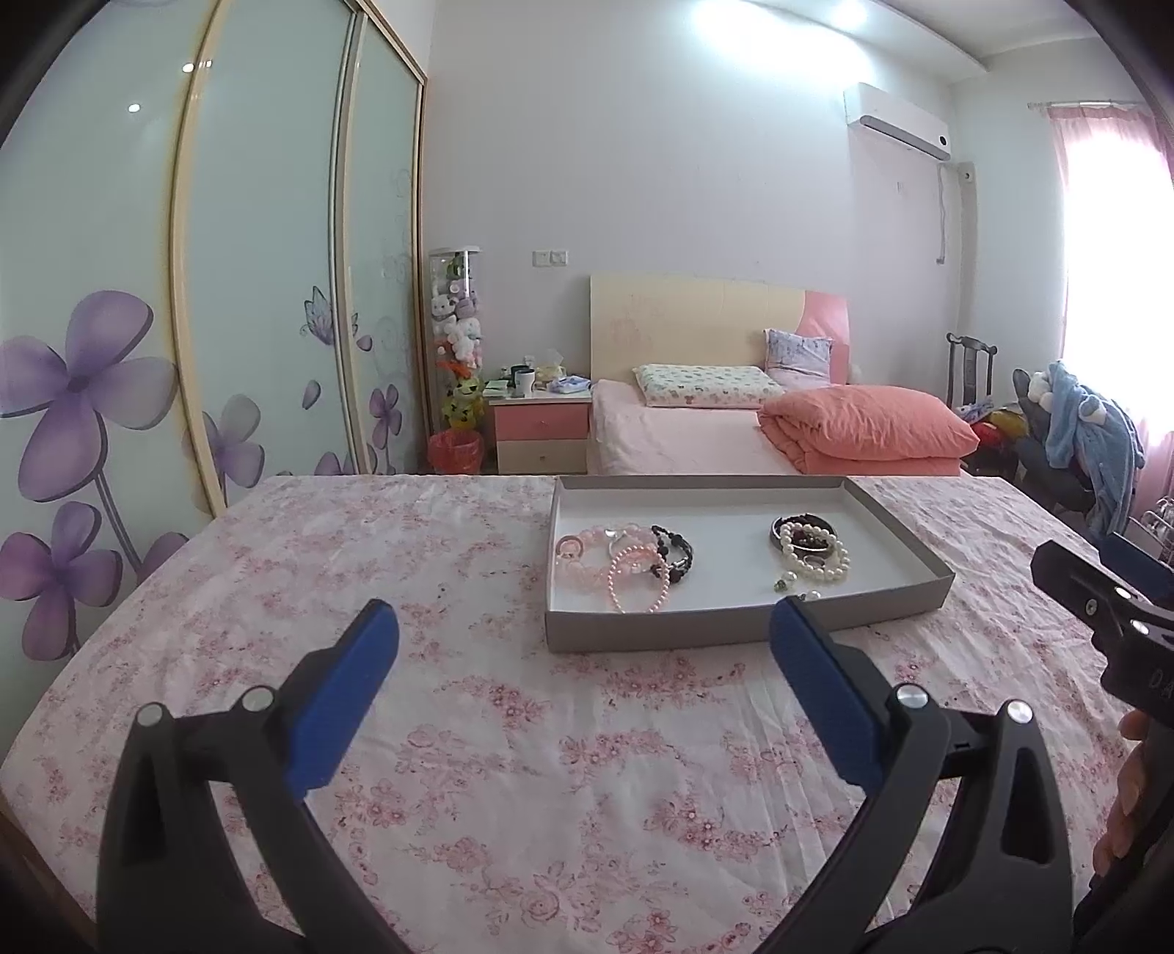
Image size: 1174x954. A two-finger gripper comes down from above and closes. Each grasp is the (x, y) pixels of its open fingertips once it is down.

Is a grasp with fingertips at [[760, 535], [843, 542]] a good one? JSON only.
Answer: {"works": true}

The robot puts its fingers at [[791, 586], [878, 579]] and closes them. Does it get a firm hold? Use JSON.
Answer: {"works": false, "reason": "slips"}

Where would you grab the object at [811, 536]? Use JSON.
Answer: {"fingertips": [[766, 550], [847, 545]]}

